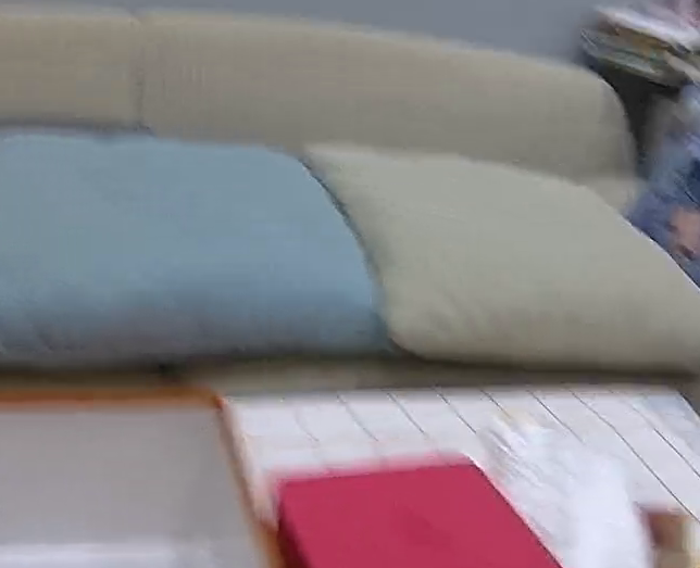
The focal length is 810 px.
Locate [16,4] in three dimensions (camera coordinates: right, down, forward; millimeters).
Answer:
(-614, -532, 1351)

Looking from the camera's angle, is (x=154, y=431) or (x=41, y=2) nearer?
(x=154, y=431)

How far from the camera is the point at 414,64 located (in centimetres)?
147.8

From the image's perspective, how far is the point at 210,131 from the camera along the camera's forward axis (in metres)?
1.334

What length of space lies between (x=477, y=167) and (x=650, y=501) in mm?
578

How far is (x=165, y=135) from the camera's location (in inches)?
51.63

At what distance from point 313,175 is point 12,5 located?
2.504 ft

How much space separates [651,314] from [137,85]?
35.42 inches

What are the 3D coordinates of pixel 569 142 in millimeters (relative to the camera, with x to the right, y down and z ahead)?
(428, -291, 1566)

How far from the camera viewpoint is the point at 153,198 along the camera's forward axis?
819 millimetres

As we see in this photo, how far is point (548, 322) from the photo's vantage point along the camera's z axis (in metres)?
0.796

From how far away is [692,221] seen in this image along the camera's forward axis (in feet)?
3.486

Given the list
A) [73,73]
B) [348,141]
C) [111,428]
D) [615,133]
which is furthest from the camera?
[615,133]

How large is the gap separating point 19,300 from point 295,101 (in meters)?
0.822

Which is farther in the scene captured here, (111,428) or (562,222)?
(562,222)

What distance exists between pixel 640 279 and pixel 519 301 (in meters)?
0.179

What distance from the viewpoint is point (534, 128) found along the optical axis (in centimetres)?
154.3

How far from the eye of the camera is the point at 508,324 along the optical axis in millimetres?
782

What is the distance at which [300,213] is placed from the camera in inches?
34.24

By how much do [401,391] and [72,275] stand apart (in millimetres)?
331

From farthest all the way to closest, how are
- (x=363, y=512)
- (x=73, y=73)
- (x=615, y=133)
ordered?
(x=615, y=133) > (x=73, y=73) > (x=363, y=512)

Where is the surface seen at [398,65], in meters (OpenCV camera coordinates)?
(0.083, -0.407, 1.466)

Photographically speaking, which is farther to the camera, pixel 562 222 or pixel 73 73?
pixel 73 73
